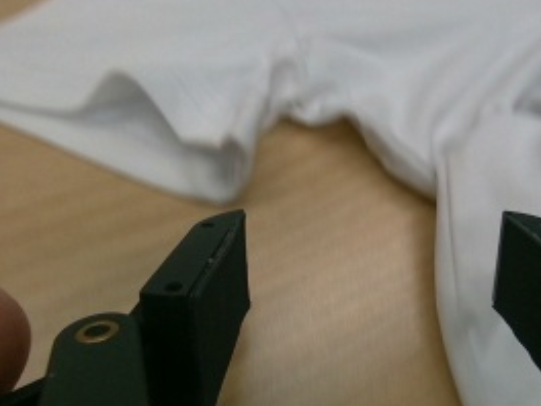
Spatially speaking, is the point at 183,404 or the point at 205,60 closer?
the point at 183,404

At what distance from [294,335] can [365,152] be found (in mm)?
69

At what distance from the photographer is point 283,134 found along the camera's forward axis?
6.17 inches

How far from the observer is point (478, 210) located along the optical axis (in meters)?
0.129

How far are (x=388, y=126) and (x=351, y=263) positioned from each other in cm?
5.7

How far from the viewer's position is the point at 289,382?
11.0 cm

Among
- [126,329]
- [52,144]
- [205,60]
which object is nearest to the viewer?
[126,329]

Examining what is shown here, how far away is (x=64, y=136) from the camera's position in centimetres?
15.4

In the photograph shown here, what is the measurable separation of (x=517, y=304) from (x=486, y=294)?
0.104 ft

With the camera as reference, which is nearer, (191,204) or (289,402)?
(289,402)

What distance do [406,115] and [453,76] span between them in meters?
0.034

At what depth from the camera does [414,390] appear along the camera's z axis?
10.7 cm

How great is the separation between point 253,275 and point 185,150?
5.0cm

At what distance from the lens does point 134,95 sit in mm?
163

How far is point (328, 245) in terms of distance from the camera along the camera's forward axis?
5.18 inches

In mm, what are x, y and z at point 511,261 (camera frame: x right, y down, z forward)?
(48, 12, 83)

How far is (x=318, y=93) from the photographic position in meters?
0.168

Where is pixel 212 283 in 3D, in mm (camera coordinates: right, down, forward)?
(-9, 13, 74)

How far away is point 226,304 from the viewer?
3.20 inches

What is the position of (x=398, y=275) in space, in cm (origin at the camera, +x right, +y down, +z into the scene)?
(3.7, 2.1, 12.6)

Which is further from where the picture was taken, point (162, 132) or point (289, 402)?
point (162, 132)

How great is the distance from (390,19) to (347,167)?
9.2 cm

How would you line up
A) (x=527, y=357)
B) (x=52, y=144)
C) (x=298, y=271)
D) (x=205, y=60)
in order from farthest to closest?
(x=205, y=60) → (x=52, y=144) → (x=298, y=271) → (x=527, y=357)
